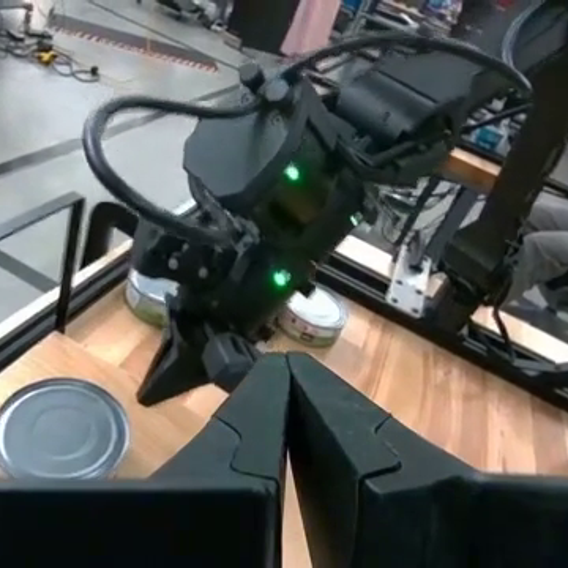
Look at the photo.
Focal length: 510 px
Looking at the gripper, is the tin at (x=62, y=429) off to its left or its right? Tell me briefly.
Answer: Aligning the TCP with the tin at (x=62, y=429) requires a shift to the left.
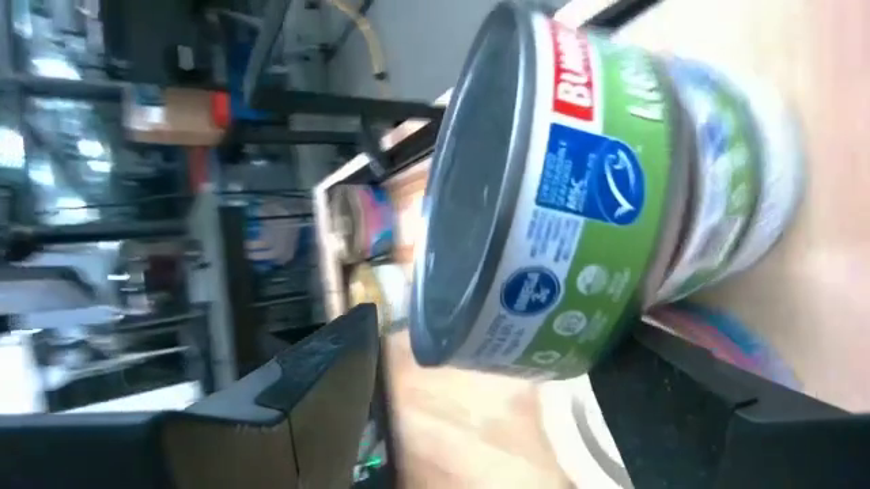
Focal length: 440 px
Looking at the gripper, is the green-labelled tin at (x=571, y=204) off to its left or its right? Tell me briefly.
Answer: Aligning the TCP with the green-labelled tin at (x=571, y=204) requires a shift to the right.
